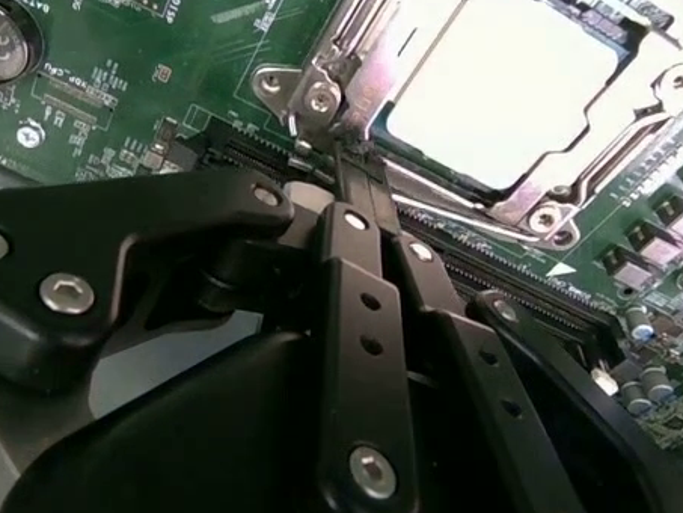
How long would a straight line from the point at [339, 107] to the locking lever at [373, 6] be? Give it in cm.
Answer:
2.6 centimeters
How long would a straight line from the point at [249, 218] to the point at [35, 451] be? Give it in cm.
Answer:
5.2 centimeters
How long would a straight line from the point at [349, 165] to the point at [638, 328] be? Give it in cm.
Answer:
10.7 centimeters
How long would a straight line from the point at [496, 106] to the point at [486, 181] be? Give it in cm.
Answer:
2.2 centimeters
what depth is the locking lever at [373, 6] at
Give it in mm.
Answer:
130 millimeters
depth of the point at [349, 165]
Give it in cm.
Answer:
14.8 centimeters
